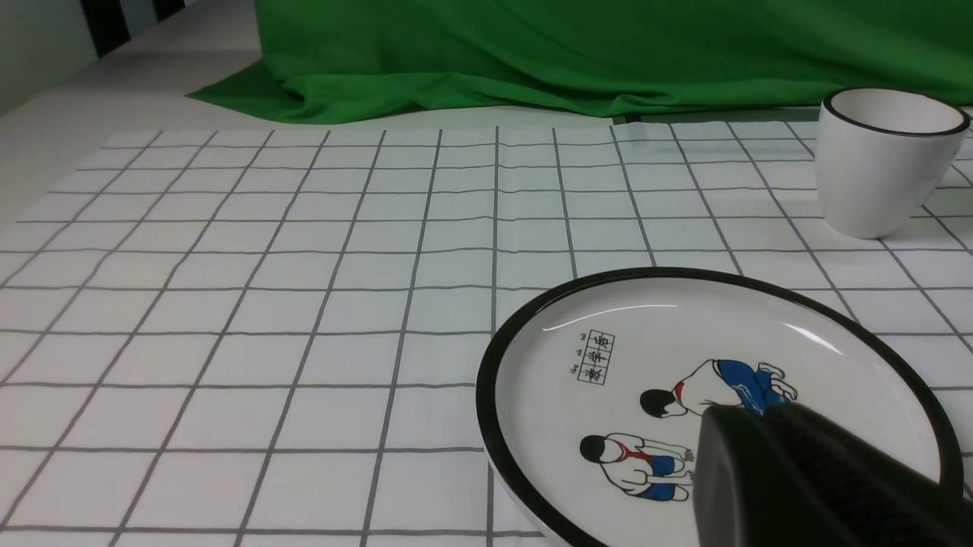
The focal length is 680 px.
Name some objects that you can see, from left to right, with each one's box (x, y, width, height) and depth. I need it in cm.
green cloth: [190, 0, 783, 123]; 61.0 cm
white plate: [477, 268, 485, 279]; 30.6 cm
white cup: [815, 88, 155, 151]; 37.8 cm

